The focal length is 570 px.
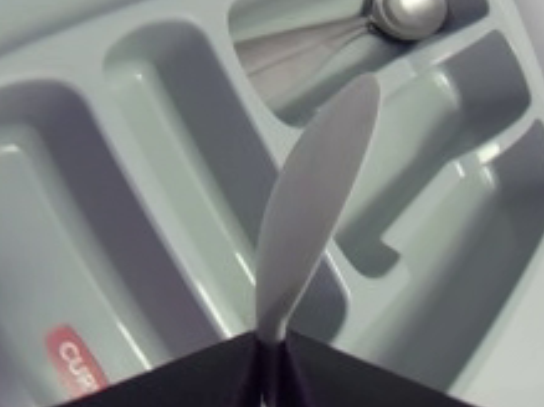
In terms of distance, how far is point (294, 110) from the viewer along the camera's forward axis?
0.884 feet

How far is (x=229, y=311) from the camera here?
17.7cm

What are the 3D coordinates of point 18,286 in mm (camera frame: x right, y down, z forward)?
(-80, 26, 165)

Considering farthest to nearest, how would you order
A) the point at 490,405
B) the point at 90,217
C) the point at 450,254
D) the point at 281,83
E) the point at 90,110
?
the point at 490,405, the point at 450,254, the point at 281,83, the point at 90,217, the point at 90,110

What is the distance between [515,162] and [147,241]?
0.939 feet

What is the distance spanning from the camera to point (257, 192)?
0.204 m

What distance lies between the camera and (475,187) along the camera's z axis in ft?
1.152

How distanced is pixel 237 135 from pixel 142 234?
52 millimetres

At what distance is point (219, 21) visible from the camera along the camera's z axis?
19.1 centimetres

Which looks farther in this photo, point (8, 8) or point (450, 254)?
point (450, 254)

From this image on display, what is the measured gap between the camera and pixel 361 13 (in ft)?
1.073

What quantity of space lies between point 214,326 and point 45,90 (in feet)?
0.291

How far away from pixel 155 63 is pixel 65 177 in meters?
0.051

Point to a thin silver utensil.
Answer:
(314, 202)

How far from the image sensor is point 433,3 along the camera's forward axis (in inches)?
13.53

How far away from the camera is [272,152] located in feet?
0.641

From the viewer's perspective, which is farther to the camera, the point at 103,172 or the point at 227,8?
the point at 227,8

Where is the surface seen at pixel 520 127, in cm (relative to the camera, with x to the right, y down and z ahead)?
(15.5, -4.7, 32.6)
